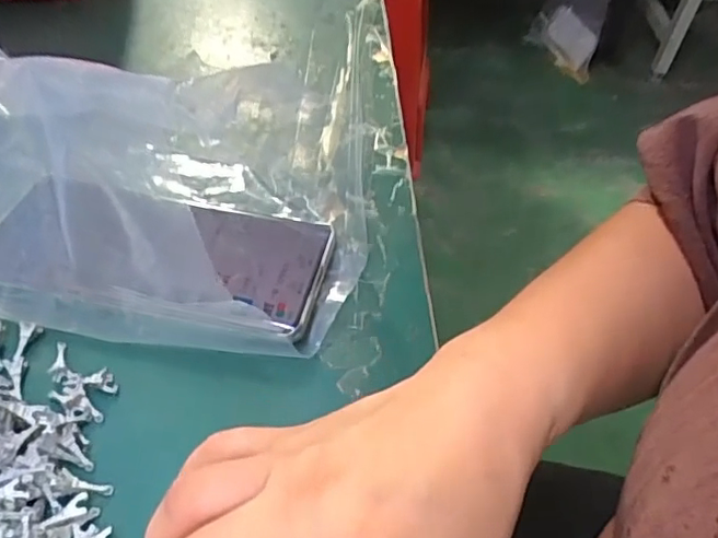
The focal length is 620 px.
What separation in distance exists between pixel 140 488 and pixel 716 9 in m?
2.13

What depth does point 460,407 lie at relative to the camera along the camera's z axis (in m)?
0.21

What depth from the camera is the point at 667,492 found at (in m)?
0.19

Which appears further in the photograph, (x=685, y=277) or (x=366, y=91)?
(x=366, y=91)

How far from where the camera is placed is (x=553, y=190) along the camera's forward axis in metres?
1.45

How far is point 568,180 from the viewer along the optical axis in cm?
147.8

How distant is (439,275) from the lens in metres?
1.15

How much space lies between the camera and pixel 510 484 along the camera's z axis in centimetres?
19.7

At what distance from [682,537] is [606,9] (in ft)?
6.26

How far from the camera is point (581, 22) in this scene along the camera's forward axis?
1776 mm

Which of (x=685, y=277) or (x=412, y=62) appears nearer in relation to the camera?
(x=685, y=277)

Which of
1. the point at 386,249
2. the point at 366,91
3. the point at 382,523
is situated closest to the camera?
the point at 382,523

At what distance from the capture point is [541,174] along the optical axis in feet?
4.98

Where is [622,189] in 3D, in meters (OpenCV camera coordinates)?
(0.611, -0.184, 1.419)

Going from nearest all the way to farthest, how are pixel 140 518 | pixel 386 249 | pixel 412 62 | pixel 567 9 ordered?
pixel 140 518, pixel 386 249, pixel 412 62, pixel 567 9

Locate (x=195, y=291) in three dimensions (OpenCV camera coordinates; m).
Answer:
(-0.077, 0.011, 0.300)

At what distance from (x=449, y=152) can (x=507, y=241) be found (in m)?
0.33

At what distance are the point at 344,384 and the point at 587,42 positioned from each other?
1.81 metres

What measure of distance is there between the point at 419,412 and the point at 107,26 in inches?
15.49

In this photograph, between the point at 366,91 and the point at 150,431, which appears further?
the point at 366,91

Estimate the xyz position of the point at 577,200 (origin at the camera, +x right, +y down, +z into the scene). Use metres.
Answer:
(0.503, -0.157, 1.413)

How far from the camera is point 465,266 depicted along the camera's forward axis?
120.4 centimetres

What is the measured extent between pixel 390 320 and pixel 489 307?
83.2 centimetres
